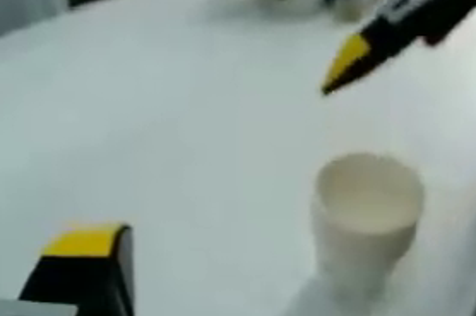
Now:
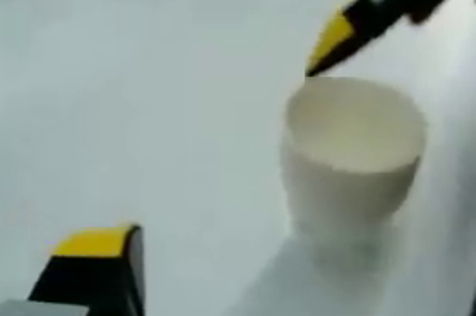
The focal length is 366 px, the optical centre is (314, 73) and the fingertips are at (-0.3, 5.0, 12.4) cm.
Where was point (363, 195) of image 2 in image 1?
[372, 249]
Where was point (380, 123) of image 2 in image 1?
[390, 193]
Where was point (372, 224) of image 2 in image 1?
[380, 271]
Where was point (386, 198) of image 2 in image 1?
[391, 251]
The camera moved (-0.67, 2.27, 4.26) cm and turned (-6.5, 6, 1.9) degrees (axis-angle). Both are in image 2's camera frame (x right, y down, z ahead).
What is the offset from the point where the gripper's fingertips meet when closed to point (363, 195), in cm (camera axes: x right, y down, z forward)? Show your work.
In image 1: (372, 249)
Lens distortion: too large to triangulate
Estimated depth ~ 15.7 cm
Right of the camera ~ 2.2 cm
Down from the camera ~ 5.5 cm
From the fingertips = (right, down, depth) - fingertips = (2.2, 5.5, 15.7) - (-0.3, 5.0, 12.4) = (2.5, 0.5, 3.3) cm
Between the fingers? no
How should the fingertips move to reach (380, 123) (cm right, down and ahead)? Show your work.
In image 1: (390, 193)
Lens distortion: too large to triangulate
Estimated depth ~ 18.3 cm
Right of the camera = (x - centre x) * depth / focal length = (380 - 314) * 18.3 / 366 = 3.3 cm
Down from the camera = (y - centre y) * depth / focal length = (123 - 73) * 18.3 / 366 = 2.5 cm
From the fingertips = (right, down, depth) - fingertips = (3.3, 2.5, 18.3) - (-0.3, 5.0, 12.4) = (3.6, -2.5, 5.9) cm
Between the fingers? no
